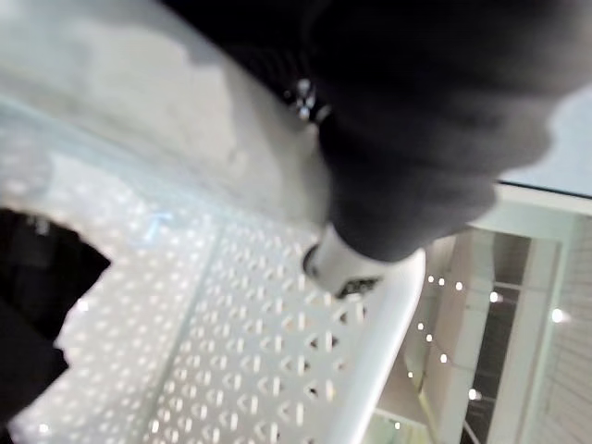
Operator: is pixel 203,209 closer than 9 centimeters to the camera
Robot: no
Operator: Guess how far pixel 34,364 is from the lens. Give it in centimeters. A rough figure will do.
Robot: around 12 centimeters
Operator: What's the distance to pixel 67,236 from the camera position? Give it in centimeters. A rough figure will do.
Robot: around 13 centimeters
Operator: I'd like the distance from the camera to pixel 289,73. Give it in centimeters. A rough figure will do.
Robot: around 7 centimeters
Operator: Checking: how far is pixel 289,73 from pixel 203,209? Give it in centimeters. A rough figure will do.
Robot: around 13 centimeters
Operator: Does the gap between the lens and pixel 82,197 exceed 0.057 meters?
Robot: yes
